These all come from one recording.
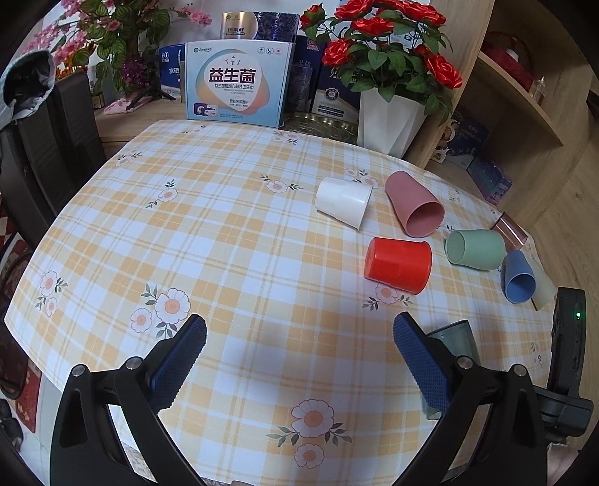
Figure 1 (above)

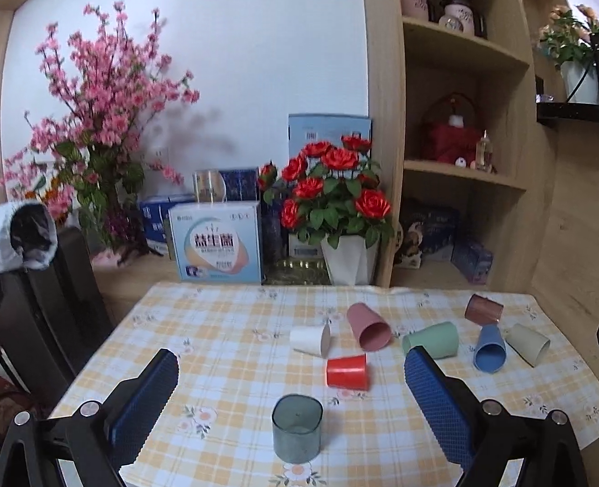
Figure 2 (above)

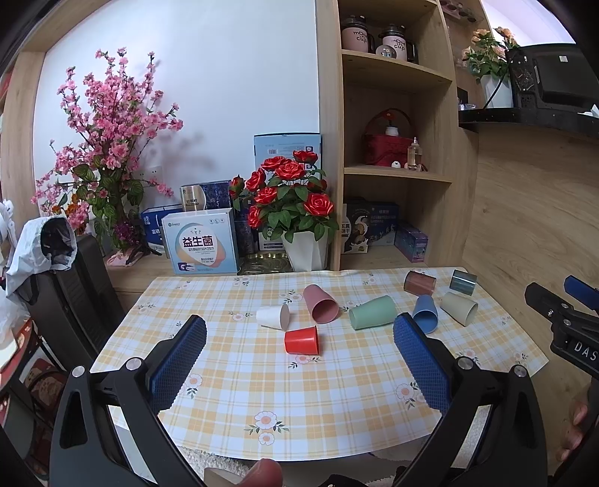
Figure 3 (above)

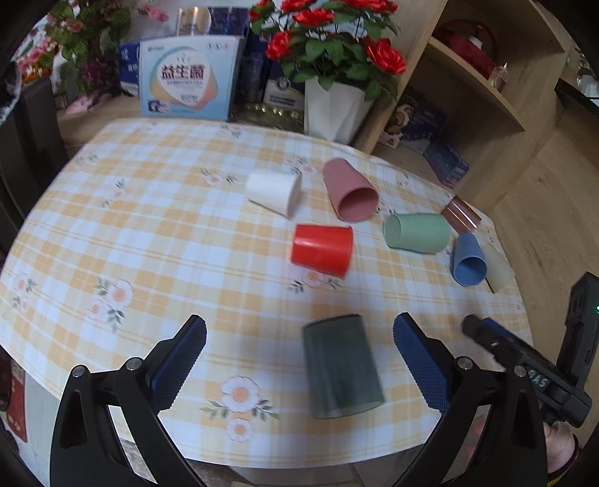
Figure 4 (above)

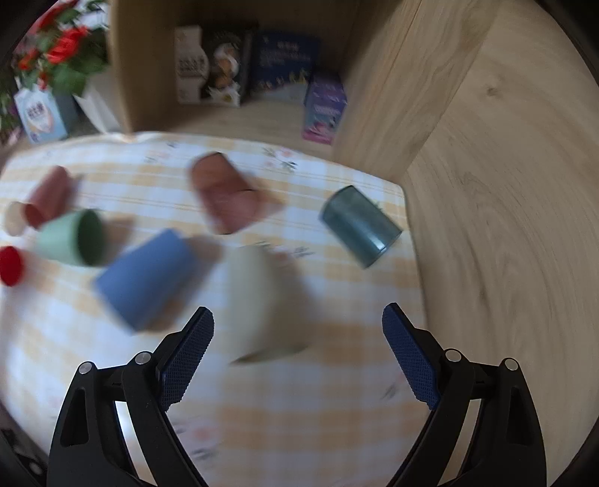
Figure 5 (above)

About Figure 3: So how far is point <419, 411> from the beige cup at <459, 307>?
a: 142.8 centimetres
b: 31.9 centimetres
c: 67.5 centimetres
b: 31.9 centimetres

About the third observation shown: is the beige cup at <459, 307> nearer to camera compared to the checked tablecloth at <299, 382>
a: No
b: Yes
a: No

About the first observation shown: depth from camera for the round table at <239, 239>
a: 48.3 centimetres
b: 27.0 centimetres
b: 27.0 centimetres

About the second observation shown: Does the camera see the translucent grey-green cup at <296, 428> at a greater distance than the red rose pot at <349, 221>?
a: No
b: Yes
a: No

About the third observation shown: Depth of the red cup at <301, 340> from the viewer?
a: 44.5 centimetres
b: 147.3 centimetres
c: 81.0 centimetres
a: 44.5 centimetres

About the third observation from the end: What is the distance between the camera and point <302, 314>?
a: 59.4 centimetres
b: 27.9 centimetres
a: 59.4 centimetres

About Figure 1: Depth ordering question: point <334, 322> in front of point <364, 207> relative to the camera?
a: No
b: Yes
b: Yes

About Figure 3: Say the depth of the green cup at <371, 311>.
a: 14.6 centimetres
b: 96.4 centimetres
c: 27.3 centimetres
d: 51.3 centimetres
d: 51.3 centimetres

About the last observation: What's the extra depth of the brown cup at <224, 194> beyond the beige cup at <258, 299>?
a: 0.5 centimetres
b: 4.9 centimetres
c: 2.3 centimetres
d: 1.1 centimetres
b: 4.9 centimetres

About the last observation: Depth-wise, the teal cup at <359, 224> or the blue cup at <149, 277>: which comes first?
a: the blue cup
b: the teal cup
a: the blue cup

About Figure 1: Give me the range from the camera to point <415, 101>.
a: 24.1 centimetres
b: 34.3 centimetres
b: 34.3 centimetres

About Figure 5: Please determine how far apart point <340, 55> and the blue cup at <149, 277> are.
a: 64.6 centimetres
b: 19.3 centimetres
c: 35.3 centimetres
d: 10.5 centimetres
a: 64.6 centimetres

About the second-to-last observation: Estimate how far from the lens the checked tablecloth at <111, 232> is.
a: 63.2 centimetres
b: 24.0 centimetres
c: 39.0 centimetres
b: 24.0 centimetres

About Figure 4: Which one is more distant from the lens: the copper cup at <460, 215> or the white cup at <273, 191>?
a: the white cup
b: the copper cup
b: the copper cup

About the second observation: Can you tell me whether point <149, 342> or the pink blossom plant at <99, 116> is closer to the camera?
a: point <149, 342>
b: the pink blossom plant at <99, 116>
a: point <149, 342>

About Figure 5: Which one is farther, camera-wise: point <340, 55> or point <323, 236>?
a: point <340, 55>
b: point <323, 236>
a: point <340, 55>

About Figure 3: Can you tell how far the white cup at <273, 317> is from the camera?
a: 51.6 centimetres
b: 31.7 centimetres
a: 51.6 centimetres

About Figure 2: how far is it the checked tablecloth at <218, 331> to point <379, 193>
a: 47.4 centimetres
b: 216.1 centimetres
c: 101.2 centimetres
a: 47.4 centimetres

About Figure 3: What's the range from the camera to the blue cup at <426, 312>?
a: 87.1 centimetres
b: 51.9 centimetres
b: 51.9 centimetres

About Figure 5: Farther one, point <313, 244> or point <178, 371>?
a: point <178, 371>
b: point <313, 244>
b: point <313, 244>

